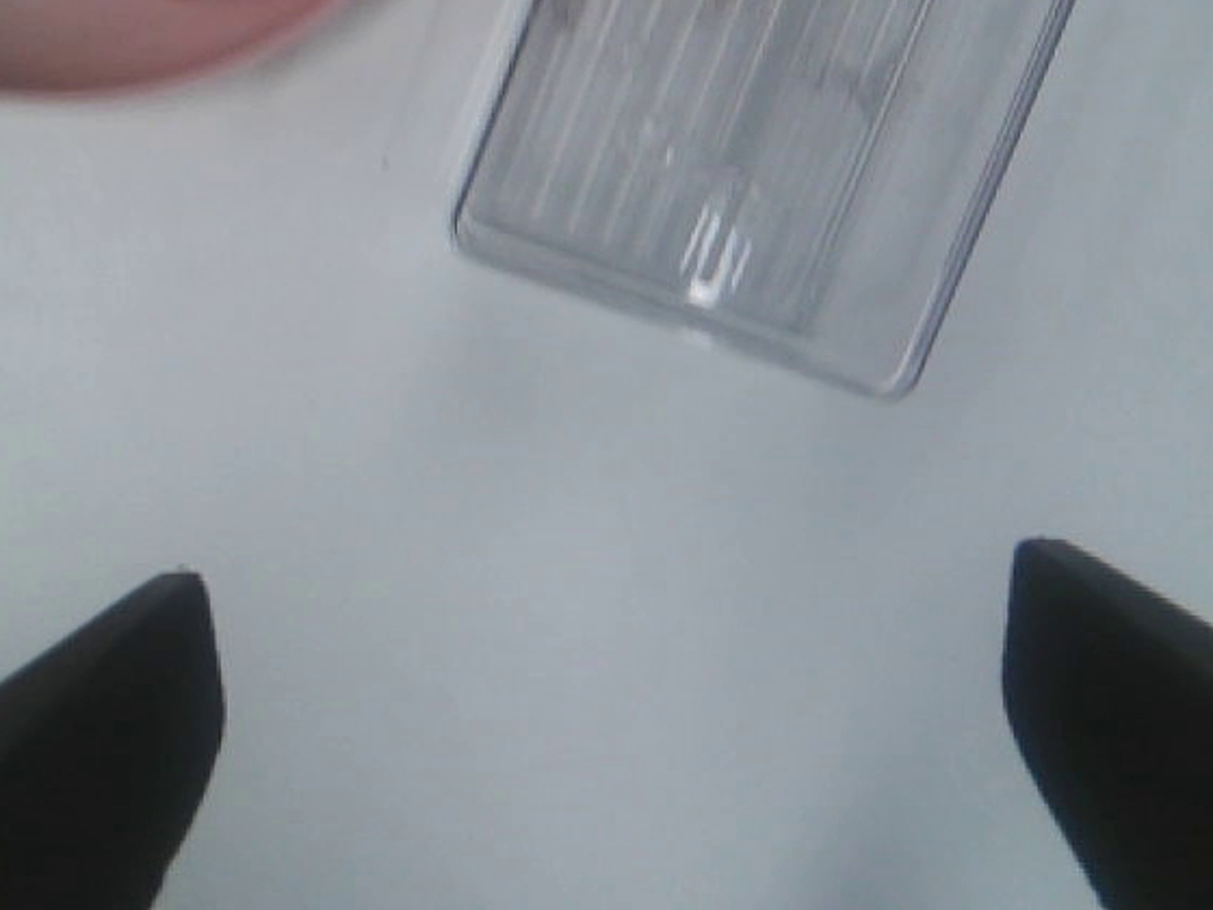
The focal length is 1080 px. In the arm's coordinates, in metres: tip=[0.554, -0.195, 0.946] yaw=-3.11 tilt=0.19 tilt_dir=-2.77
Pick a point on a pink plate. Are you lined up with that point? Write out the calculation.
Pink plate: pixel (18, 5)
Where the gripper would land: (456, 250)
Offset right in the image ≈ -0.107 m
Offset up in the image ≈ 0.065 m
Image right, in the arm's axes = (cos(yaw), sin(yaw)) = (cos(-3.11), sin(-3.11)) = (-1.000, -0.032)
Image up, in the arm's axes = (-sin(yaw), cos(yaw)) = (0.032, -1.000)
Move = offset right × image right + offset up × image up = -0.107 × (-1.000, -0.032) + 0.065 × (0.032, -1.000) = (0.109, -0.062) m
Goal = tip + move = (0.554, -0.195) + (0.109, -0.062) = (0.663, -0.257) m
Length of the move = √(0.109² + (-0.062)²) = 0.125 m
Lined up (within 0.02 m)? 0.125 ≥ 0.02, so no
